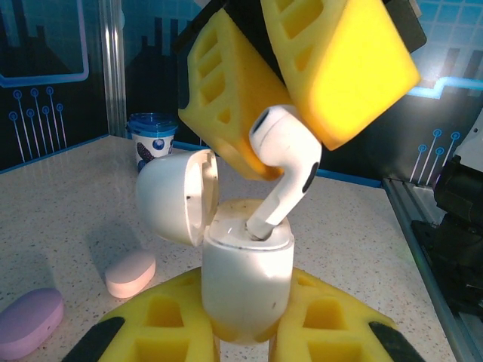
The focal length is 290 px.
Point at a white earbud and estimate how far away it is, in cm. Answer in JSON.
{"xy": [282, 146], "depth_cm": 6.2}
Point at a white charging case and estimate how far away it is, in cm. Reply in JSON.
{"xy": [247, 271], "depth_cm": 5.6}
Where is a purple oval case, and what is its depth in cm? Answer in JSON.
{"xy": [30, 320], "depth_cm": 24.3}
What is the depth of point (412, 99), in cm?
63.3
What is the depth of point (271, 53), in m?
0.122
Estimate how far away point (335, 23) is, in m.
0.060
